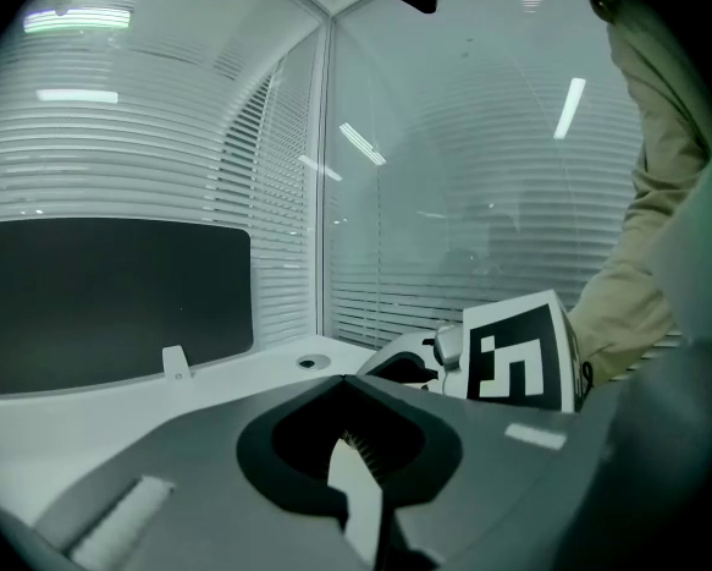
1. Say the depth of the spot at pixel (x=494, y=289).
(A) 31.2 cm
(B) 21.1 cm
(A)
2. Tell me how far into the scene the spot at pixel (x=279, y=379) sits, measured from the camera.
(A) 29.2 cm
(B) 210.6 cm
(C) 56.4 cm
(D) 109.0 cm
(A)
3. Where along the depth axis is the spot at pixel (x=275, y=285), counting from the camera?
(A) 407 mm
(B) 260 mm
(A)
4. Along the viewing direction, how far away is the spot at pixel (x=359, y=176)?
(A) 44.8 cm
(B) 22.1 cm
(A)
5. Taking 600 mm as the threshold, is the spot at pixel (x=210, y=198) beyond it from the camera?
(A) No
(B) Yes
(A)
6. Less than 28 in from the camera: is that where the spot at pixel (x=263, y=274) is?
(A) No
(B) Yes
(B)
